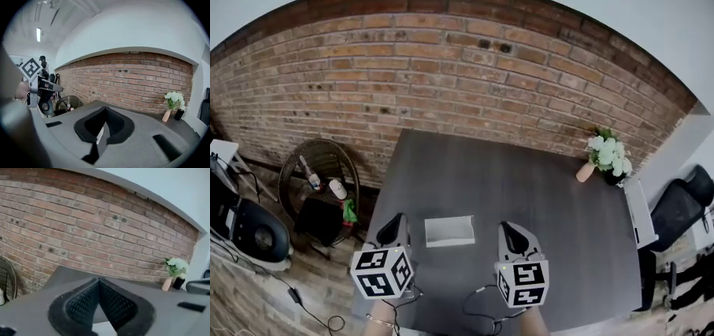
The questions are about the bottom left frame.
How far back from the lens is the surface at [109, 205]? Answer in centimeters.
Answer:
Around 56.7 centimeters.
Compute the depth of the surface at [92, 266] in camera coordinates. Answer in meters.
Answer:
Around 0.665 meters.
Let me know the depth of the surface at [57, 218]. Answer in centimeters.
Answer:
Around 52.8 centimeters.
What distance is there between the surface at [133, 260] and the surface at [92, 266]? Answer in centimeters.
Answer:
Around 32.9 centimeters.
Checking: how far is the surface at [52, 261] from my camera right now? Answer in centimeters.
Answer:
Around 60.0 centimeters.
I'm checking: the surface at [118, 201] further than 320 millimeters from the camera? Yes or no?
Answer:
Yes.
